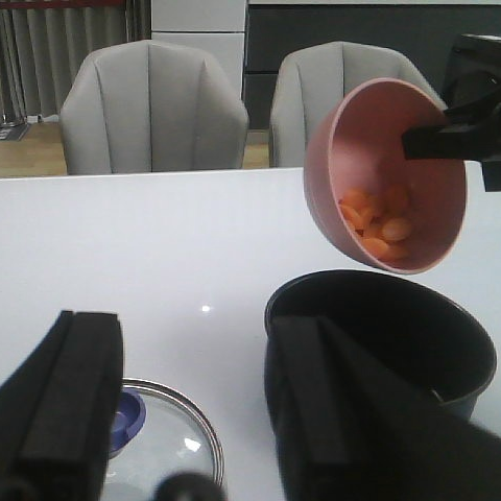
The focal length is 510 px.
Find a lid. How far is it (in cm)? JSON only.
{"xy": [176, 440], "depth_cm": 41.3}
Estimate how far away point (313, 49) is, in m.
1.407
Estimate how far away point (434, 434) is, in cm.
7.3
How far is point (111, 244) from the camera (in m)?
0.705
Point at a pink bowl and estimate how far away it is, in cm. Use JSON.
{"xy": [355, 148], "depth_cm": 38.9}
